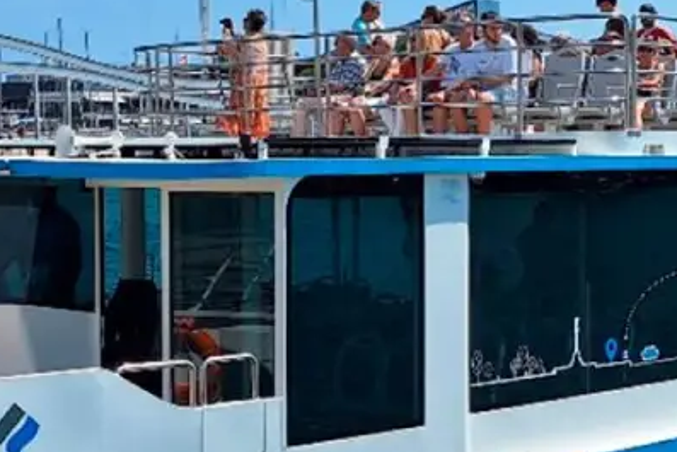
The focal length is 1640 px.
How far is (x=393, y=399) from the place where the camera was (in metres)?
8.61

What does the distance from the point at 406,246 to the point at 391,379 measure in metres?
0.70

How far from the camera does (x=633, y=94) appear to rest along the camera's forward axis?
390 inches

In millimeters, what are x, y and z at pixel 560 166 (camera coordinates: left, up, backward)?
(-1241, 334, -9324)

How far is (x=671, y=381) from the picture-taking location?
10515 mm

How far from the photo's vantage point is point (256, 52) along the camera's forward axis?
10162mm

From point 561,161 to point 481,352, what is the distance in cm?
117

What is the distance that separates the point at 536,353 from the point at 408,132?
1.56m

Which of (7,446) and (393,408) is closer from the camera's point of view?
(7,446)

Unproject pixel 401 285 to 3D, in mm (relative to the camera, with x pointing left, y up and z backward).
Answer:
(-330, -314, -8656)

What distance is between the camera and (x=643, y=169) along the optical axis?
1003cm

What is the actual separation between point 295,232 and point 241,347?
2.16ft

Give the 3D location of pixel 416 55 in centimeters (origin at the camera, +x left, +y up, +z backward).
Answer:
(-46, 100, -973)

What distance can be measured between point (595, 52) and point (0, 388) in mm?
4747

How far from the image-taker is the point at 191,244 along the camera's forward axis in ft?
27.5

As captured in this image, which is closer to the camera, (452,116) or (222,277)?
(222,277)

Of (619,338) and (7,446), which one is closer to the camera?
(7,446)

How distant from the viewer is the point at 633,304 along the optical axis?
1023 cm

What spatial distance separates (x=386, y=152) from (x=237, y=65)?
1.37m

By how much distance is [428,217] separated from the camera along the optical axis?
28.7ft

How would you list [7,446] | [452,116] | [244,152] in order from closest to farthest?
[7,446] < [244,152] < [452,116]

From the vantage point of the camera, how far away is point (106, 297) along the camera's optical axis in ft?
28.4

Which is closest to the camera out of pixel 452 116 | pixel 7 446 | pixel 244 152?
pixel 7 446
